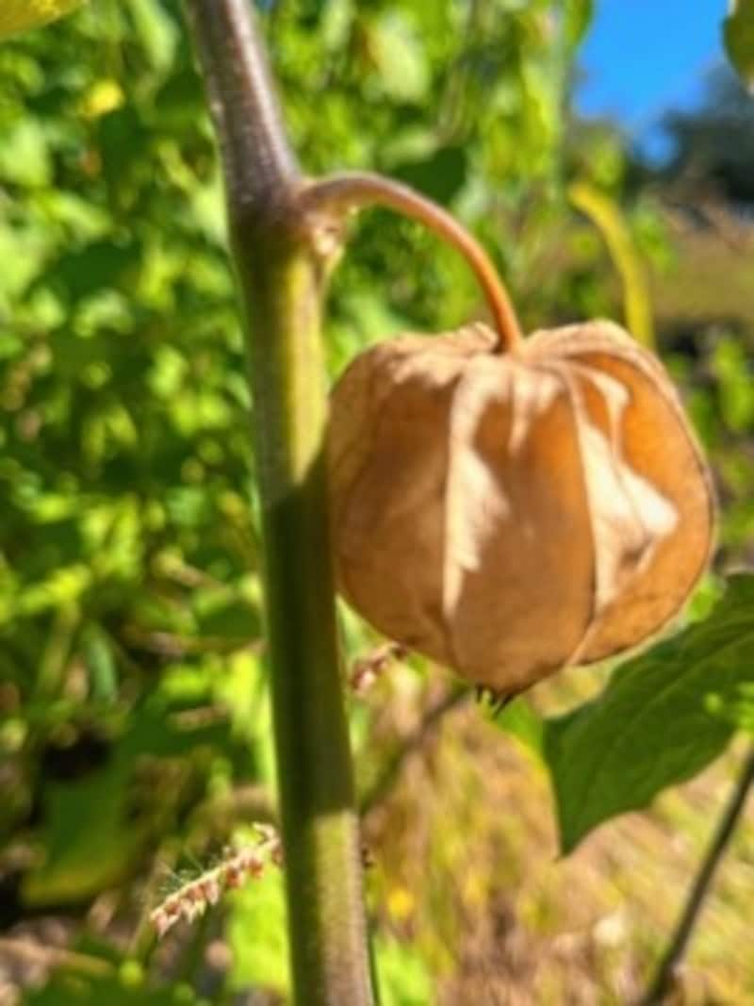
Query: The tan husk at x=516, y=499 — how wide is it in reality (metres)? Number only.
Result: 0.032
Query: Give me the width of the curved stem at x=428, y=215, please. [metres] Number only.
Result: 0.002
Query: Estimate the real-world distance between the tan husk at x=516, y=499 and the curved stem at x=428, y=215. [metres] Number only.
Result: 0.026
